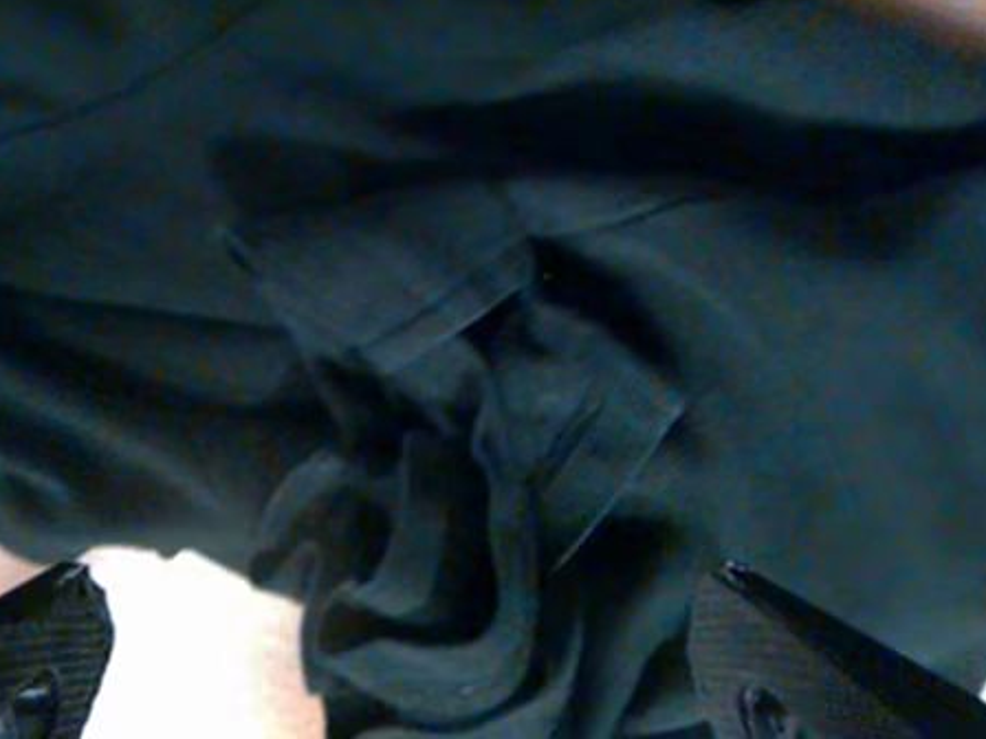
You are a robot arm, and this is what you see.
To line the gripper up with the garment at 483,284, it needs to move 2 cm right.
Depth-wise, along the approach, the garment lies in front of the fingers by 8 cm.
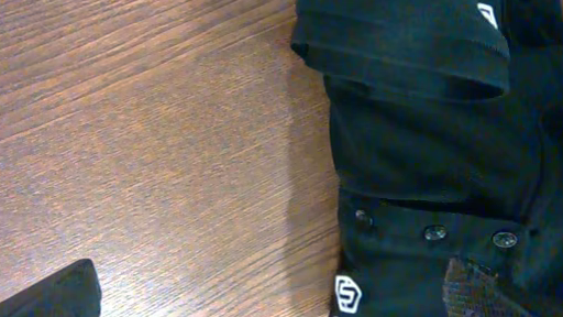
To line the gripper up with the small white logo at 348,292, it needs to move 5 cm right.
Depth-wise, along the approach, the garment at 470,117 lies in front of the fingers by 11 cm.
